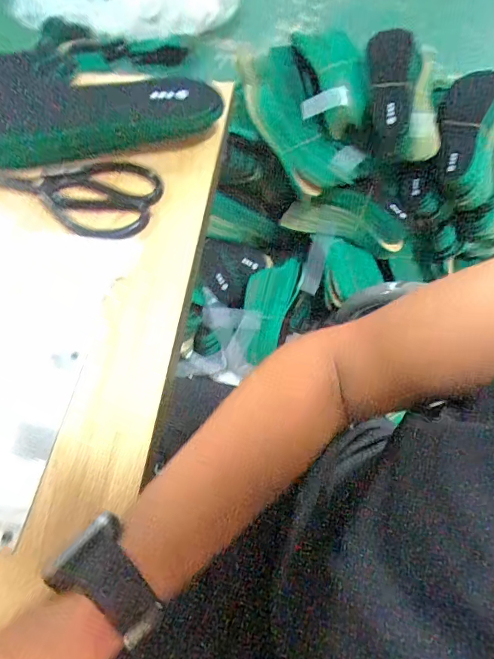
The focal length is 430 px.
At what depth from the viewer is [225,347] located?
37.94 inches

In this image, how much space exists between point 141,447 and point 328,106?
692mm

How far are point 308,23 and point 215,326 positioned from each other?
1.607 m

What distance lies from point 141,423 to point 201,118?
12.40 inches

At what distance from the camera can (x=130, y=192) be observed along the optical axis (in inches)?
16.52

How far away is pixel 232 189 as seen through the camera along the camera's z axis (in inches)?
34.68

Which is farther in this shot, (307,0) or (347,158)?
(307,0)

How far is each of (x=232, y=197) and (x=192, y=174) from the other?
466mm

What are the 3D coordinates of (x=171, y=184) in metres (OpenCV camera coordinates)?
(-0.075, -0.145, 0.430)

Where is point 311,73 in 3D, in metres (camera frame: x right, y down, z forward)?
(0.123, -0.489, 0.817)

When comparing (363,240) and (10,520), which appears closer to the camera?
(10,520)

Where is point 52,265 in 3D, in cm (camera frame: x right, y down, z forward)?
(-17.8, -5.9, 39.3)

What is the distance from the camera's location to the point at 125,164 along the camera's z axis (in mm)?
436

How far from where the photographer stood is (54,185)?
1.371ft

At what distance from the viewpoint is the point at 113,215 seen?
409mm

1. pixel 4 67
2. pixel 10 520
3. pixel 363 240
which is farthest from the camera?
pixel 363 240

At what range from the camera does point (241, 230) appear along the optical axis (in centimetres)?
92.6

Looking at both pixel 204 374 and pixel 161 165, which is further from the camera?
pixel 204 374

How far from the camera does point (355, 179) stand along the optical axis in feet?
2.706

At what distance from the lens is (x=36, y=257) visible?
1.306 feet

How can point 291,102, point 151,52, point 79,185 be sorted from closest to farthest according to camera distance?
point 79,185, point 291,102, point 151,52

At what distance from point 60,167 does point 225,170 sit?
487 millimetres

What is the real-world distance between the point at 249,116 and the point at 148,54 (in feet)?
3.446
